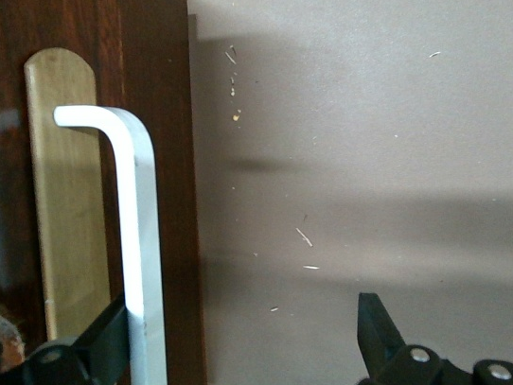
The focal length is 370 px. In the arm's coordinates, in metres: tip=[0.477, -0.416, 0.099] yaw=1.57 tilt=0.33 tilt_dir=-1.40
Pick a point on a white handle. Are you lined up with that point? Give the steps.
White handle: pixel (127, 134)
Where the gripper would land: (307, 227)
Gap right in the image ≈ -0.029 m
Gap up in the image ≈ 0.078 m
Image right, in the arm's axes = (cos(yaw), sin(yaw)) = (cos(1.57), sin(1.57)) = (0.001, 1.000)
Image up, in the arm's axes = (-sin(yaw), cos(yaw)) = (-1.000, 0.001)
Move = gap right · image right + gap up · image up = -0.029 · (0.001, 1.000) + 0.078 · (-1.000, 0.001) = (-0.078, -0.029) m
Goal = tip + move = (0.477, -0.416) + (-0.078, -0.029) = (0.399, -0.445) m
Distance to move = √((-0.078)² + (-0.029)²) = 0.083 m
Lined up (within 0.02 m)? 0.083 ≥ 0.02, so no
